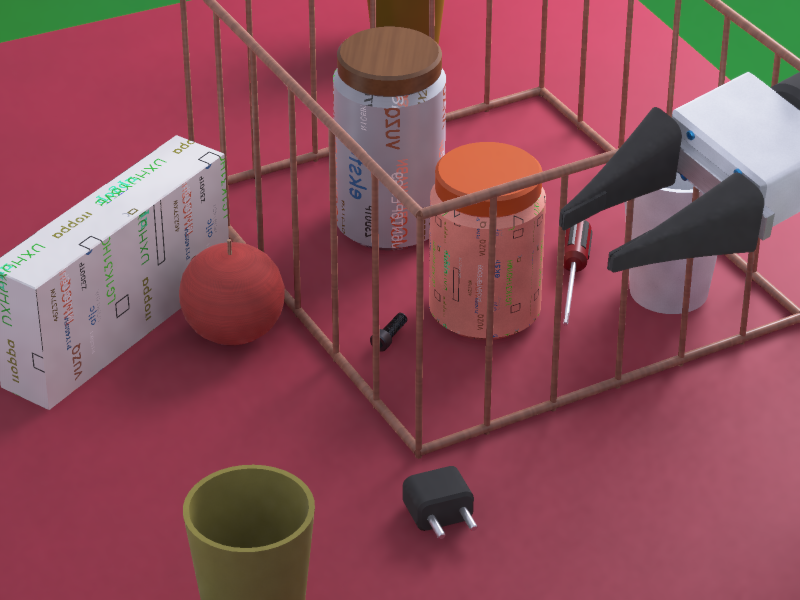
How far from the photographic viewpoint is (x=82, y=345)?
4.511 feet

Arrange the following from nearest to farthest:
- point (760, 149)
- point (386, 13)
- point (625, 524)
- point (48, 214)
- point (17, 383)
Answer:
point (760, 149), point (625, 524), point (17, 383), point (48, 214), point (386, 13)

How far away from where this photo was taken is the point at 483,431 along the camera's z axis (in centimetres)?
134.7

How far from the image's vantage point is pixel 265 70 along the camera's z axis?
5.547 feet

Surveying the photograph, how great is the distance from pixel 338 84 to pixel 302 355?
6.92 inches

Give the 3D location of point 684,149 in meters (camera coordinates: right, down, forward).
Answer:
(0.139, -0.074, 1.127)

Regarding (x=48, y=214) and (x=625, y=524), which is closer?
(x=625, y=524)

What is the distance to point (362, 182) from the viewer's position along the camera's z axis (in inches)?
57.93

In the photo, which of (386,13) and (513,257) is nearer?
(513,257)

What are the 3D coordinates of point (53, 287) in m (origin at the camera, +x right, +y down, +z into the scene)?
(-0.200, -0.007, 1.331)

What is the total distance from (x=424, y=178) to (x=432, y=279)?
3.29 inches

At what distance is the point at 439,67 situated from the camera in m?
1.446

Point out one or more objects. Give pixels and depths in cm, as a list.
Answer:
- plug [439,499]: 127.3 cm

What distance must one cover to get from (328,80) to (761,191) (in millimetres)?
630

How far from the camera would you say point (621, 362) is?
137.6 cm

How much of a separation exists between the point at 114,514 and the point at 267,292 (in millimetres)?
178

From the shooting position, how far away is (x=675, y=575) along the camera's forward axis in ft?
4.117

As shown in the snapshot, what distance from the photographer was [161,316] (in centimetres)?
143.6
